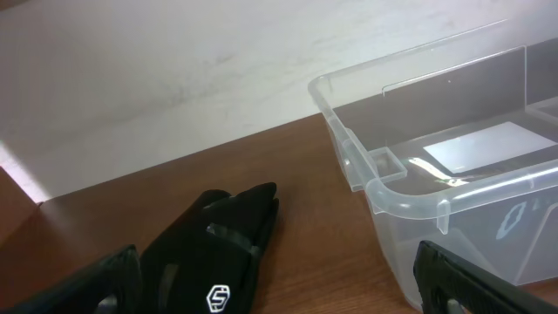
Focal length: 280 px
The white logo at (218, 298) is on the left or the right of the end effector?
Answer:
Left.
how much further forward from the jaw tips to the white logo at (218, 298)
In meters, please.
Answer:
0.095 meters.
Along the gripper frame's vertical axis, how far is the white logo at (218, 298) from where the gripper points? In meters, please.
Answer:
0.146 meters down.
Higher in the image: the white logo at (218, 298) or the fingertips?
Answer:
The fingertips.
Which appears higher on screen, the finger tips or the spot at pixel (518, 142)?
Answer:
The spot at pixel (518, 142).
